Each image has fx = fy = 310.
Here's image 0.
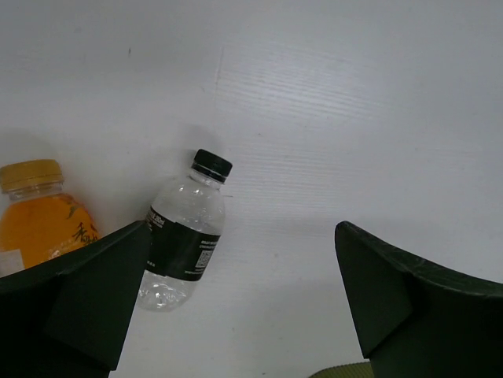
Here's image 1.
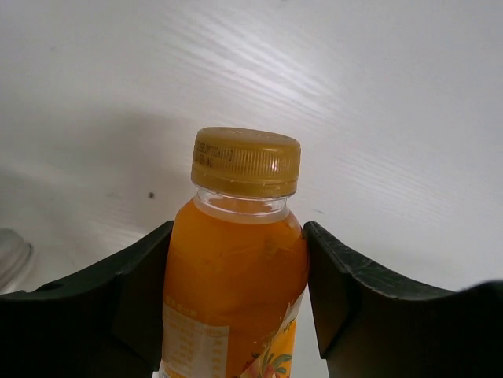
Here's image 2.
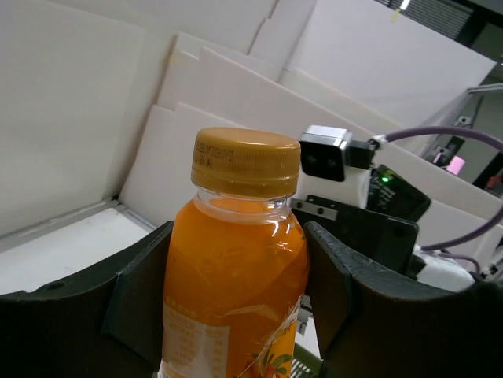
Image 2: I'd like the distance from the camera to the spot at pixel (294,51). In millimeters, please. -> 1876 mm from the camera.
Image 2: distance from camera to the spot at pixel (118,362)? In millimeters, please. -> The depth is 83 mm.
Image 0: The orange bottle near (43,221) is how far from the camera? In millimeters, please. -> 221 mm, roughly.
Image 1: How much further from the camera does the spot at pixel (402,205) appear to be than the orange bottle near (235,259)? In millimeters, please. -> Around 173 mm, I think.
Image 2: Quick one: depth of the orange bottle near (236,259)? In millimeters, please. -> Around 105 mm.
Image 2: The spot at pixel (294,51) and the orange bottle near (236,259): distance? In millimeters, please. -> roughly 1999 mm
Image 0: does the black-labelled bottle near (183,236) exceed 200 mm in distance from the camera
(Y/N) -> Y
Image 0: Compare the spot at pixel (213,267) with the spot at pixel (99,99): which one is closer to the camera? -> It looks like the spot at pixel (99,99) is nearer.
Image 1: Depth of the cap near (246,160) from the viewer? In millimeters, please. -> Approximately 103 mm.
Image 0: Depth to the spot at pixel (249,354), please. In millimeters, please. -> Estimated at 344 mm.
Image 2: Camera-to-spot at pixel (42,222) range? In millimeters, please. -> About 786 mm from the camera.
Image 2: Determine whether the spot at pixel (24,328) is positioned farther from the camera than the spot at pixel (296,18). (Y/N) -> N
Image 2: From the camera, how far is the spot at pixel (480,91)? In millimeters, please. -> Approximately 1569 mm.
